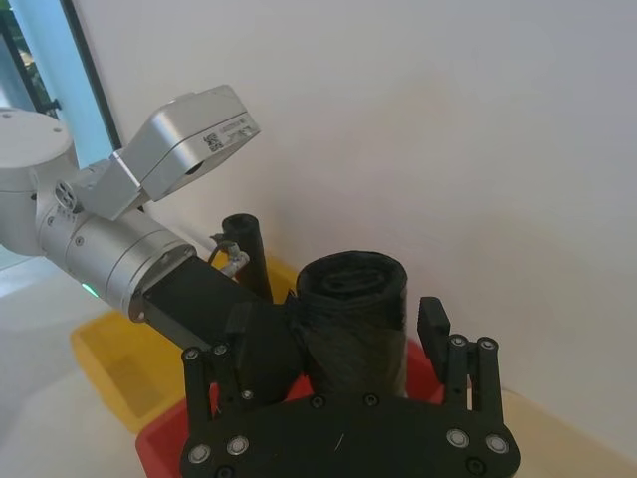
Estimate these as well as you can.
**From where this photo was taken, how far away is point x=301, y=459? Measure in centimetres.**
That's 9.7cm.

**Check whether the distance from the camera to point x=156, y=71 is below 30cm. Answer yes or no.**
no

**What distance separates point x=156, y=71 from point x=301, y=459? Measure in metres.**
About 0.626m, straight-line.

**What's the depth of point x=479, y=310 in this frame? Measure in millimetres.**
It's 326mm away.

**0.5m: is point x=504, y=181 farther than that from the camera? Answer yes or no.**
no

